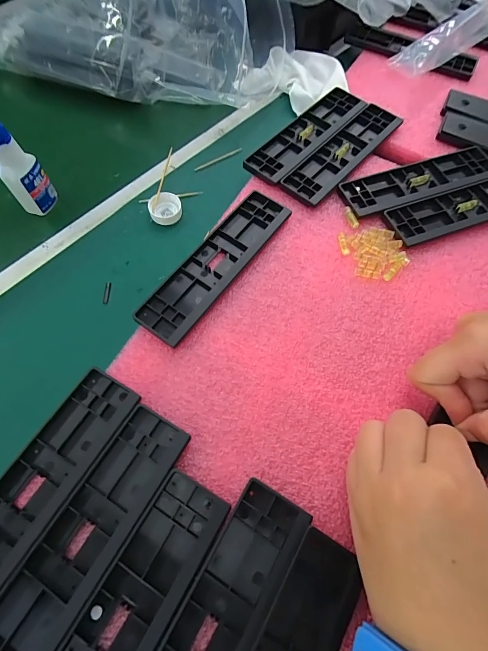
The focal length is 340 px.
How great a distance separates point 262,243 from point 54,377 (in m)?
0.20

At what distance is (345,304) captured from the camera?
0.27 m

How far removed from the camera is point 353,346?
25.4 centimetres

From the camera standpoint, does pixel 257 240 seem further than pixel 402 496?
Yes

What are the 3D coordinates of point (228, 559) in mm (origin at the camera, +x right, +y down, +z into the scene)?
(-8, 132, 191)

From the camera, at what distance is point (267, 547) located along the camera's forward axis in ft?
0.64

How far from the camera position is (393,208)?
0.30 meters

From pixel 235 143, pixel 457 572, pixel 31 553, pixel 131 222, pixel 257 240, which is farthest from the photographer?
pixel 235 143

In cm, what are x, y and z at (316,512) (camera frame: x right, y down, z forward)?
(4.4, 11.4, 20.8)

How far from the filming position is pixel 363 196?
30.9 cm

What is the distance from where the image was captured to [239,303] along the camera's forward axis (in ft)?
0.87

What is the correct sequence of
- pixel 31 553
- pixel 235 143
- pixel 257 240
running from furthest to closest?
pixel 235 143, pixel 257 240, pixel 31 553

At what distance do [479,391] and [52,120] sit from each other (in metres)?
0.60

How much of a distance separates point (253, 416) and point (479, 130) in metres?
0.38

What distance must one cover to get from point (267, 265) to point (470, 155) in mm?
243

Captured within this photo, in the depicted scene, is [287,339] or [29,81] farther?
[29,81]

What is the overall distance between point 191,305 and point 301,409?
4.39 inches

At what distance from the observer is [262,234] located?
0.29 m

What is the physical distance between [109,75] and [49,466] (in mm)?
419

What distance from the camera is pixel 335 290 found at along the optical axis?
274mm

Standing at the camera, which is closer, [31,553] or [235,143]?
[31,553]

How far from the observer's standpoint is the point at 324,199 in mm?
312

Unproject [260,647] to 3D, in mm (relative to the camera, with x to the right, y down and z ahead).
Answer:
(8, 162, 172)
